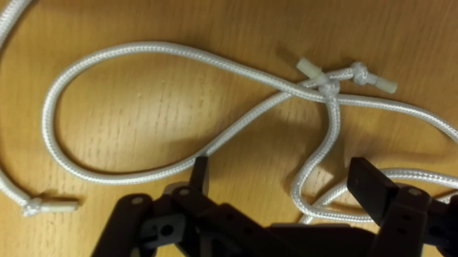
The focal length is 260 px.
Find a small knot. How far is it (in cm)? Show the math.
Pixel: (360, 69)
Edges: (358, 62), (362, 85)
Apparent size = sqrt((362 - 358)^2 + (85 - 62)^2) = 23 px
True size: about 1.4 cm
Distance = focal length * true size / apparent size = 260 * 1.4 / 23 = 15.8 cm
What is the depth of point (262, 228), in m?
0.086
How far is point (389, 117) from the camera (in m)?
0.162
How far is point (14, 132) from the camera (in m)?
0.157
